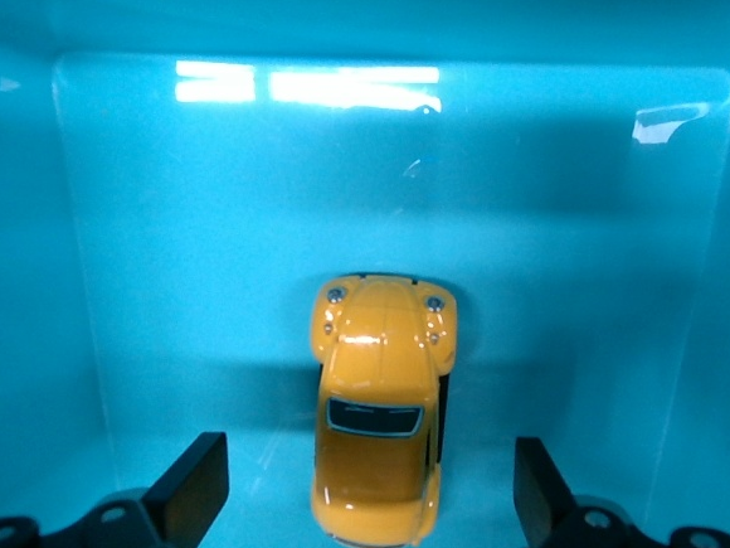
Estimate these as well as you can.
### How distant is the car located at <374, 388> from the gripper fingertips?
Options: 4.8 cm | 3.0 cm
3.0 cm

